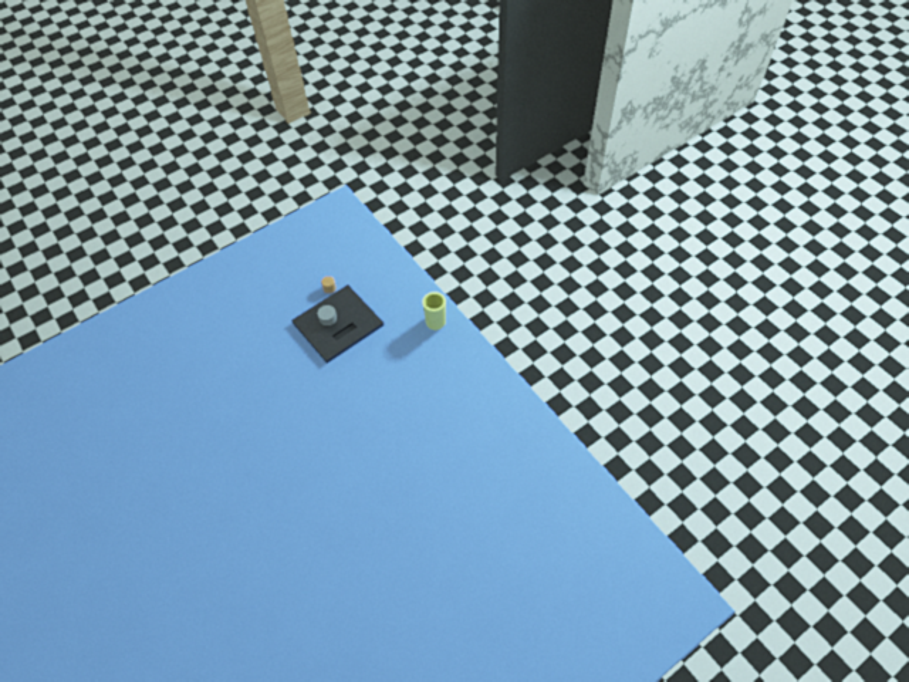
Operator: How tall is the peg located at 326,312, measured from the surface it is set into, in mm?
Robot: 16mm
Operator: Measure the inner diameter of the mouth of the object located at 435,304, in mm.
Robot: 28mm
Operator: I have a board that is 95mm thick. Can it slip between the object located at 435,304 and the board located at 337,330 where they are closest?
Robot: no
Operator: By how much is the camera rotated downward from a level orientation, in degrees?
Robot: 57 degrees
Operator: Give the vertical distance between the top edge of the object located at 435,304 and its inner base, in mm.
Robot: 52mm
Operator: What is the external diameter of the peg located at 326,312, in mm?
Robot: 27mm
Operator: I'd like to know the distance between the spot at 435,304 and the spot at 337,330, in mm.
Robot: 157mm
